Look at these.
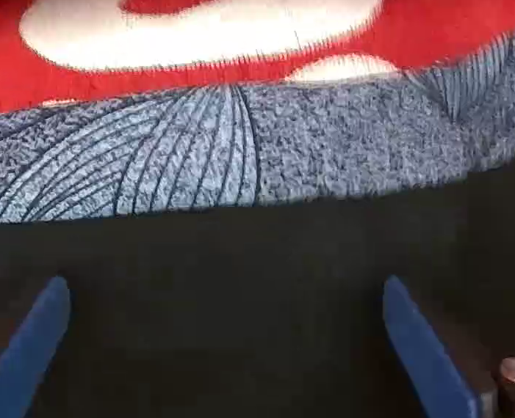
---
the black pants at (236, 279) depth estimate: 11 centimeters
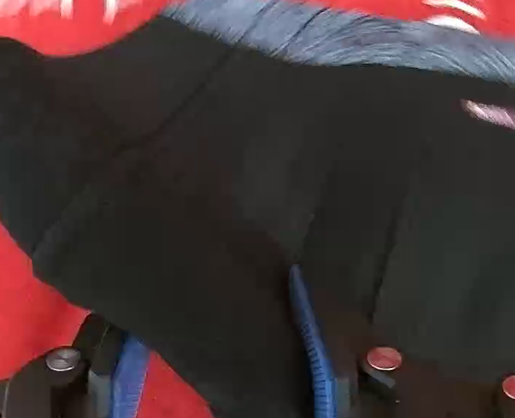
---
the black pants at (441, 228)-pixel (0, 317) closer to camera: the black pants at (441, 228)
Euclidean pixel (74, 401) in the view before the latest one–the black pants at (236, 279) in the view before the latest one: 5 centimeters
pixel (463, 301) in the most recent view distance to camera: 14 centimeters
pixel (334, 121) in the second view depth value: 16 centimeters
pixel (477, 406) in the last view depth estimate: 7 centimeters
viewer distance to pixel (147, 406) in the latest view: 16 centimeters
